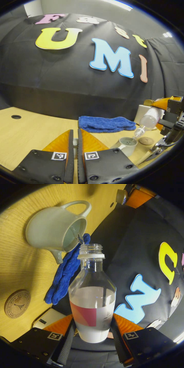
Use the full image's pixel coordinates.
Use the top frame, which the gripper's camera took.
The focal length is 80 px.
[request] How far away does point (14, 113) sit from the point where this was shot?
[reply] 0.290 m
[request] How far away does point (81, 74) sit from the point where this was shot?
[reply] 0.504 m
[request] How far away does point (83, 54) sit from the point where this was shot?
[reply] 0.507 m
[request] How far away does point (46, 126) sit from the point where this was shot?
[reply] 0.309 m
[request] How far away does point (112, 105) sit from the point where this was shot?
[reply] 0.581 m
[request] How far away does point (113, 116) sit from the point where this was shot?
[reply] 0.593 m
